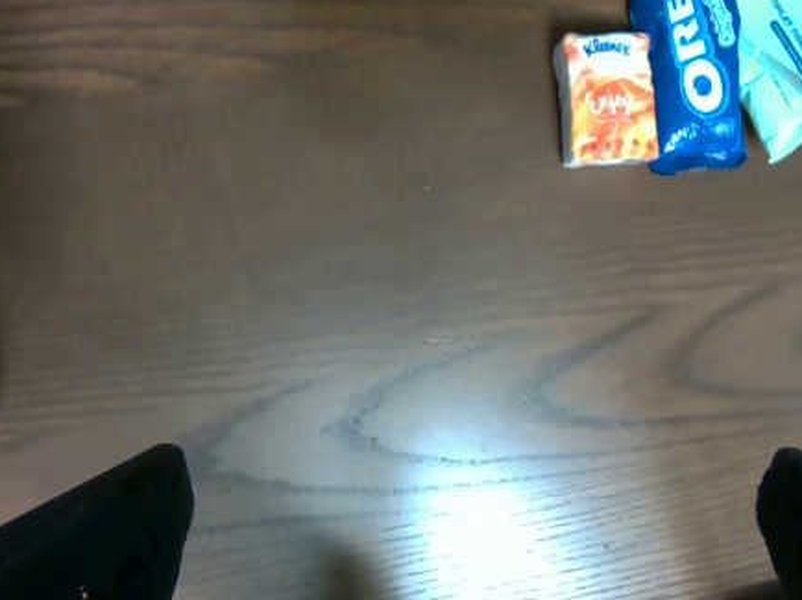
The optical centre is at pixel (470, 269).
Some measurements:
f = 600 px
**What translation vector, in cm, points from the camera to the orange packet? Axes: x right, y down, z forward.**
(7.3, -11.7, 33.6)

